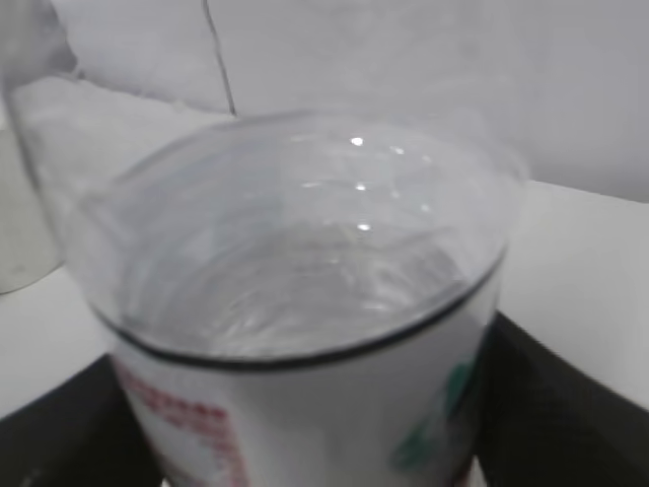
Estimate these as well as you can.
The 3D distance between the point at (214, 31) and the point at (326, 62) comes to 12.5cm.
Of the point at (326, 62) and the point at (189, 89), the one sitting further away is the point at (189, 89).
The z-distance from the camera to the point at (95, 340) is 25.6cm.
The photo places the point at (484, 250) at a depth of 26.4cm.
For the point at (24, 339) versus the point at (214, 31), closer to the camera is the point at (24, 339).
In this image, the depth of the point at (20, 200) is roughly 28.6cm.
